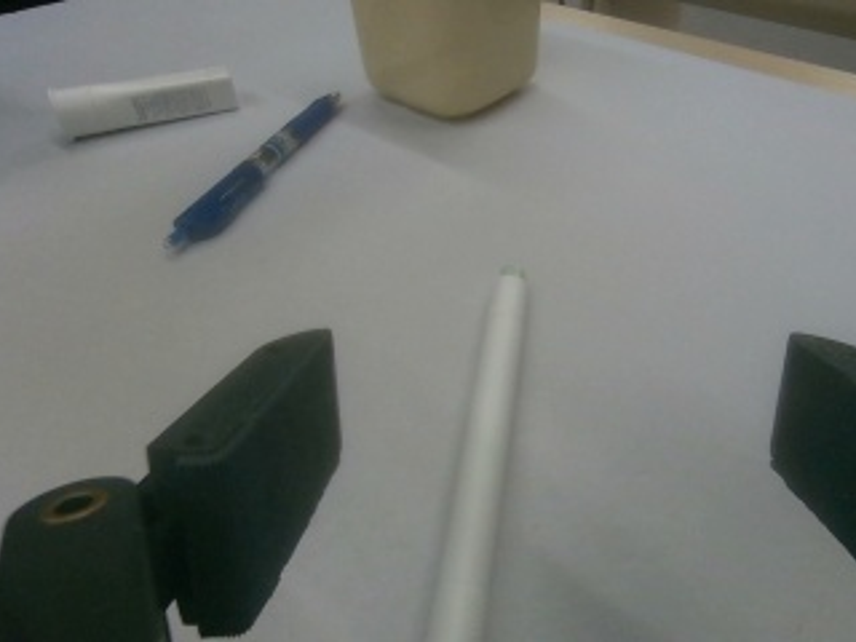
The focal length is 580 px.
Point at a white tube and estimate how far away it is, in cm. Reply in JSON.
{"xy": [145, 100], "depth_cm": 31.6}
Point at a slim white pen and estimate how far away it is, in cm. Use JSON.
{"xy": [469, 544], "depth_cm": 14.7}
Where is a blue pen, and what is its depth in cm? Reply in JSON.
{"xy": [212, 209], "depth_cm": 24.9}
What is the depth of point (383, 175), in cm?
28.5
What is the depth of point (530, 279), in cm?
22.9
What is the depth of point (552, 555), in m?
0.15
